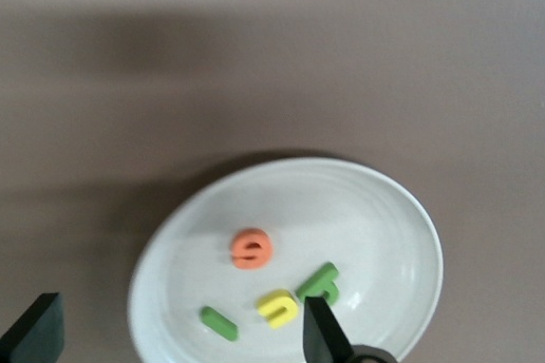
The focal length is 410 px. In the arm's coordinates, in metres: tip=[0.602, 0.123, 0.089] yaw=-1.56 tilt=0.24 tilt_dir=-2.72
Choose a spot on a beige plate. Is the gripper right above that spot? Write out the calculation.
Beige plate: pixel (380, 207)
Where the gripper would land: (181, 220)
Gap right in the picture ≈ 0.124 m
Gap up in the picture ≈ -0.003 m
Picture right, in the arm's axes = (cos(yaw), sin(yaw)) = (cos(-1.56), sin(-1.56)) = (0.011, -1.000)
Picture up, in the arm's axes = (-sin(yaw), cos(yaw)) = (1.000, 0.011)
Move = gap right * picture right + gap up * picture up = 0.124 * (0.011, -1.000) + (-0.003) * (1.000, 0.011) = (-0.002, -0.124) m
Goal = tip + move = (0.602, 0.123) + (-0.002, -0.124) = (0.600, -0.001) m
Length of the move = sqrt((-0.002)^2 + (-0.124)^2) = 0.124 m
Lined up (within 0.02 m)? 0.124 >= 0.02, so no
